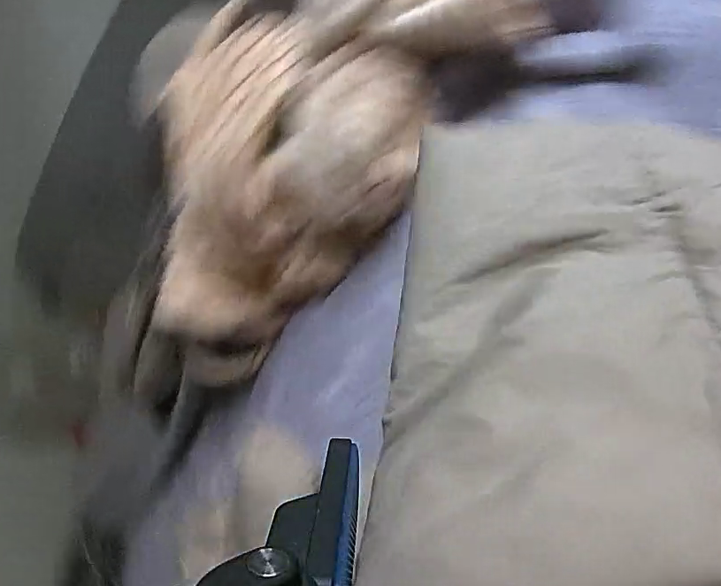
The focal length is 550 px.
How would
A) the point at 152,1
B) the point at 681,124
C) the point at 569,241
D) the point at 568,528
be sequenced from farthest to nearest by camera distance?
the point at 152,1 → the point at 681,124 → the point at 569,241 → the point at 568,528

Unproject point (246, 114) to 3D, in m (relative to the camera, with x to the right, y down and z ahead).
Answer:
(-0.123, -0.191, 0.551)

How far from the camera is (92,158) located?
5.187 ft

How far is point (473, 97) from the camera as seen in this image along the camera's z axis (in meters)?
0.472

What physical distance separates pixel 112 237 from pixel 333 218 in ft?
4.827

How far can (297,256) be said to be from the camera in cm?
61.3

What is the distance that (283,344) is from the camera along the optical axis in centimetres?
67.0

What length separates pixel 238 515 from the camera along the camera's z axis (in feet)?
1.378

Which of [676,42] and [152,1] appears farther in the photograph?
[152,1]

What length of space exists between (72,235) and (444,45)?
1.700m

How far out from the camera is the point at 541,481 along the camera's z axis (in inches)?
2.80

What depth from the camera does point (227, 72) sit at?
0.581 metres

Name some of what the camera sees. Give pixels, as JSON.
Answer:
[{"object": "sleeve", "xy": [640, 389]}]

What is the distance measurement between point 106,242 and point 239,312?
1.383 metres

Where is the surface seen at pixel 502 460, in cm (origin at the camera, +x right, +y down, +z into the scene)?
(2.1, 2.5, 7.6)

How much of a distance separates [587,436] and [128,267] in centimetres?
194.7

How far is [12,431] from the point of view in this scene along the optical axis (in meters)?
1.889

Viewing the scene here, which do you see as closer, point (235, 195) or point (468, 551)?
point (468, 551)
